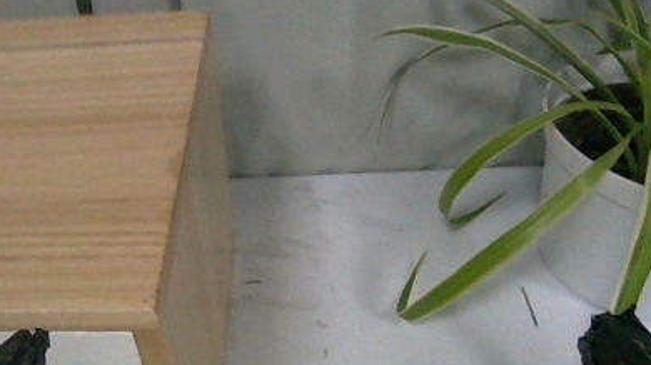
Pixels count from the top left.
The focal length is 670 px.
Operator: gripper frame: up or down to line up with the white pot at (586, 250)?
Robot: Down.
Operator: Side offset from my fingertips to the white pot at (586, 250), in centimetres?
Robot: Right 24.0 centimetres.
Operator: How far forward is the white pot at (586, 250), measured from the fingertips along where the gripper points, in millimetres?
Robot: 305 millimetres.
